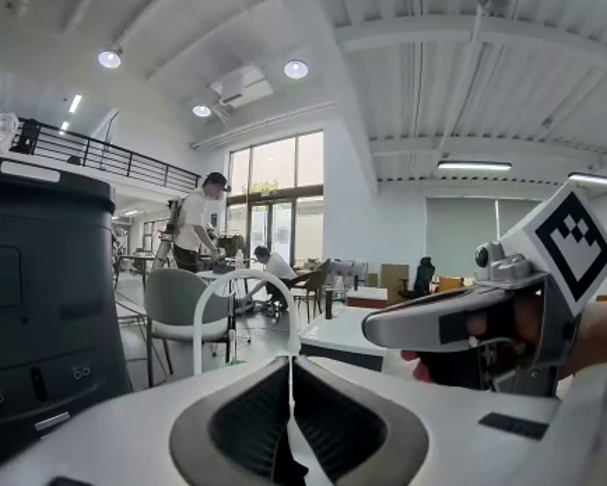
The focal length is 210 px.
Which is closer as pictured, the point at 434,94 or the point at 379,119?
the point at 434,94

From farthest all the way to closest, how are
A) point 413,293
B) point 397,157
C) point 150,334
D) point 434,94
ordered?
point 413,293
point 397,157
point 434,94
point 150,334

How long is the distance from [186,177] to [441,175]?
710.4cm

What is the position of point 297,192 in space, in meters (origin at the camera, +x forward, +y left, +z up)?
(5.488, 0.158, 1.326)

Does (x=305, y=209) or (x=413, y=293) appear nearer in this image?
(x=413, y=293)

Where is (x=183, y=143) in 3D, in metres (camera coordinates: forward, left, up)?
(5.856, 3.772, 3.242)

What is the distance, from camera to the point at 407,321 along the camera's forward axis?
137 millimetres

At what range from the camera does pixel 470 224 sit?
4.129 meters

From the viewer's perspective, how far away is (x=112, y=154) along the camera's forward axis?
3.930 meters

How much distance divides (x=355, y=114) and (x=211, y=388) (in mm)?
2560

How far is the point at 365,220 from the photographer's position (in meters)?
4.704

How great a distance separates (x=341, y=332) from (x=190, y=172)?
277.57 inches

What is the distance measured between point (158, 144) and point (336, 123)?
196.11 inches

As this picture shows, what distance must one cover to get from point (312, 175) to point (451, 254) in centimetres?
378.0

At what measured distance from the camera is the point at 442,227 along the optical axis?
431.4cm

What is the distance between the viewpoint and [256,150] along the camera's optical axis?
6054 mm

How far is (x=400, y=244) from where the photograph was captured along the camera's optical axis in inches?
175.64

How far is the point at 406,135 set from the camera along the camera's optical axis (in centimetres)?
278.0

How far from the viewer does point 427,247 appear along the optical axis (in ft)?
14.329

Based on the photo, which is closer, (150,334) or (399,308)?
(399,308)

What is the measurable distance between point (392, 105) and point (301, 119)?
11.435 feet

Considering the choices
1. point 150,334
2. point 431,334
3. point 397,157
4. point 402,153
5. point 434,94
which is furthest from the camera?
point 397,157

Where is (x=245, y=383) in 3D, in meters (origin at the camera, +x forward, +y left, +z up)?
(0.072, 0.022, -0.055)
